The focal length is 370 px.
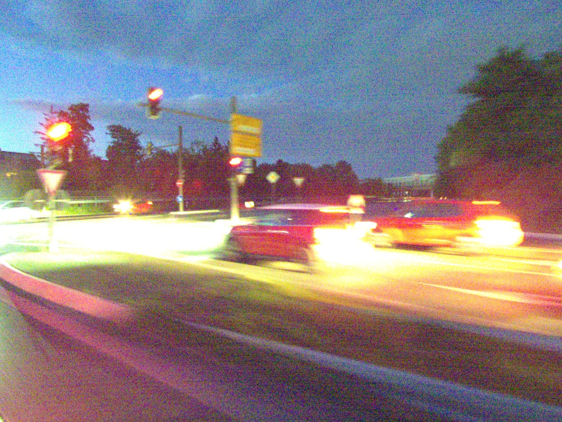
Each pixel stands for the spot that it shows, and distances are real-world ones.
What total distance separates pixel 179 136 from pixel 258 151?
11034mm

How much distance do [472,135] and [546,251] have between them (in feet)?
49.6

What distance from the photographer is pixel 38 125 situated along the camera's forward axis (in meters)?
60.6

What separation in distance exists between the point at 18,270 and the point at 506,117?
27189 millimetres

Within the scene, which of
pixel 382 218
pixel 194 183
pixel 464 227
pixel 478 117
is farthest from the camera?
pixel 194 183

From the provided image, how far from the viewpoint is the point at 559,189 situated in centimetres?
1904

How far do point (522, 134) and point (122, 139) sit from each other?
44982 millimetres

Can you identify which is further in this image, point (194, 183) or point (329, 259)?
point (194, 183)

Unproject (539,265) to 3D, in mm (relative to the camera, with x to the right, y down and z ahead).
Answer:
(5731, 1164, 8582)

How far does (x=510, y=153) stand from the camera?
2270 cm

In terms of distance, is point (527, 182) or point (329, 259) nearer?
point (329, 259)

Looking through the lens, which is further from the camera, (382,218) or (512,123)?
(512,123)

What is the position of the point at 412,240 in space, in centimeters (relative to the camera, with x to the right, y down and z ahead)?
(369, 81, 1057)

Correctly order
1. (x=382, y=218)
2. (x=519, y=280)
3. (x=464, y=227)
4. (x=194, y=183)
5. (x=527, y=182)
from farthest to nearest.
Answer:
(x=194, y=183), (x=527, y=182), (x=382, y=218), (x=464, y=227), (x=519, y=280)

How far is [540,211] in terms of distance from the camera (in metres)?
20.9

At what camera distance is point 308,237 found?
7751 mm

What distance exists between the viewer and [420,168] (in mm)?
29866

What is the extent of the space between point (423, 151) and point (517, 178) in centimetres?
827

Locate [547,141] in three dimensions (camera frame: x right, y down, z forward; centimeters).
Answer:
(1428, -362, 2063)

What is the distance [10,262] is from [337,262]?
755 centimetres

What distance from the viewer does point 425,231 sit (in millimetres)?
10292

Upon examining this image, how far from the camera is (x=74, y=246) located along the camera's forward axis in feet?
40.0

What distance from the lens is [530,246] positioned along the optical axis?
38.5 ft
